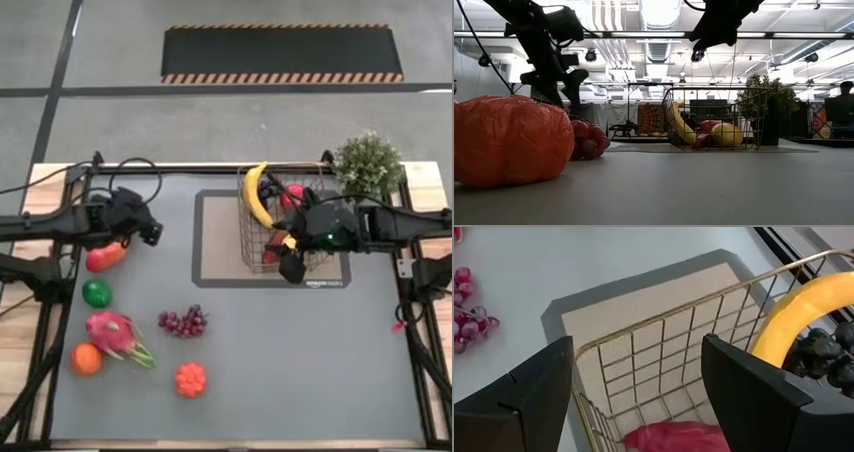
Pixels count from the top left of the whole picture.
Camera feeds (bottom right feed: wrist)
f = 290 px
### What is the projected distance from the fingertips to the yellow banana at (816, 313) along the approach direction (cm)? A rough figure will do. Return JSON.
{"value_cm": 14}

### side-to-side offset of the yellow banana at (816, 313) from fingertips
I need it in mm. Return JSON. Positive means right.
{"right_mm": 166}

